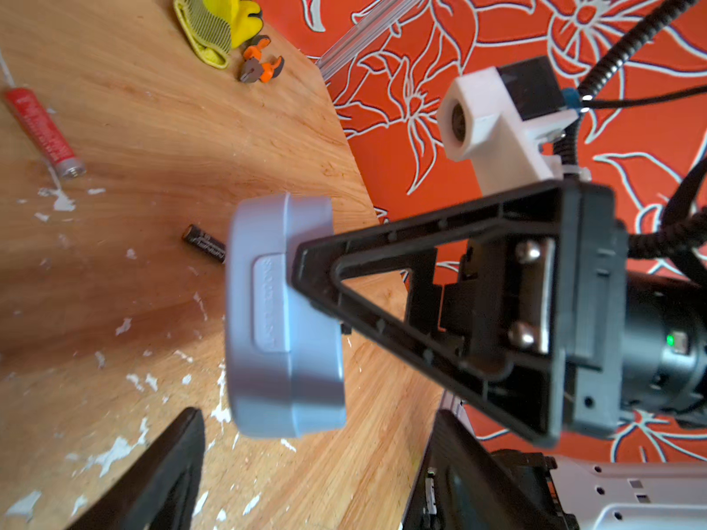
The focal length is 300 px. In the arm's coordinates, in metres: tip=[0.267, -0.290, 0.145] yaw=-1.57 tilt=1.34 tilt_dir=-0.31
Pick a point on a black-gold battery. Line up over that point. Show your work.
Black-gold battery: at (195, 236)
Where the gripper would land: (275, 435)
Offset right in the image ~ -0.017 m
Offset up in the image ~ 0.135 m
Image right, in the arm's axes = (cos(yaw), sin(yaw)) = (cos(-1.57), sin(-1.57)) = (0.001, -1.000)
Image up, in the arm's axes = (-sin(yaw), cos(yaw)) = (1.000, 0.001)
Move = offset right * image right + offset up * image up = -0.017 * (0.001, -1.000) + 0.135 * (1.000, 0.001) = (0.135, 0.017) m
Target = tip + move = (0.267, -0.290) + (0.135, 0.017) = (0.402, -0.273) m
Length of the move = sqrt(0.135**2 + 0.017**2) = 0.136 m
Lined up before the move (within 0.02 m)? 0.136 >= 0.02, so no
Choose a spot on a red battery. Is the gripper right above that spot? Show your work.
Red battery: at (33, 116)
Where the gripper would land: (275, 435)
Offset right in the image ~ -0.123 m
Offset up in the image ~ 0.140 m
Image right, in the arm's axes = (cos(yaw), sin(yaw)) = (cos(-1.57), sin(-1.57)) = (0.001, -1.000)
Image up, in the arm's axes = (-sin(yaw), cos(yaw)) = (1.000, 0.001)
Move = offset right * image right + offset up * image up = -0.123 * (0.001, -1.000) + 0.140 * (1.000, 0.001) = (0.140, 0.123) m
Target = tip + move = (0.267, -0.290) + (0.140, 0.123) = (0.407, -0.167) m
Length of the move = sqrt(0.140**2 + 0.123**2) = 0.186 m
Lined up (within 0.02 m)? 0.186 >= 0.02, so no
